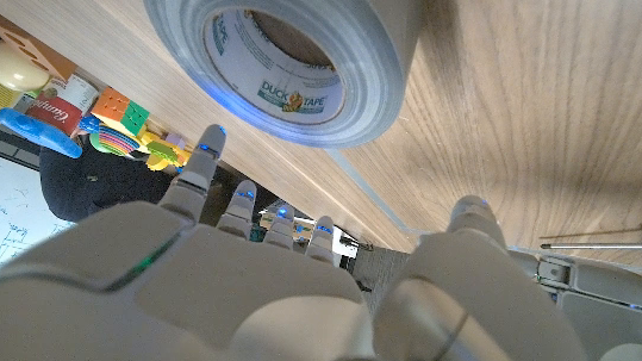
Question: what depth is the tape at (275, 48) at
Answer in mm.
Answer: 187 mm.

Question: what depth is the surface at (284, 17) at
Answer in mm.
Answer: 108 mm.

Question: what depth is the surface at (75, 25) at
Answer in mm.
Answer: 254 mm.

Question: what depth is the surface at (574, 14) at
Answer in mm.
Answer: 116 mm.

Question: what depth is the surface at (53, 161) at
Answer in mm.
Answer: 896 mm.

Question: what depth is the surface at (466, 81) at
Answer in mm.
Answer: 165 mm.

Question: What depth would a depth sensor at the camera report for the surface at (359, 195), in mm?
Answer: 414 mm.

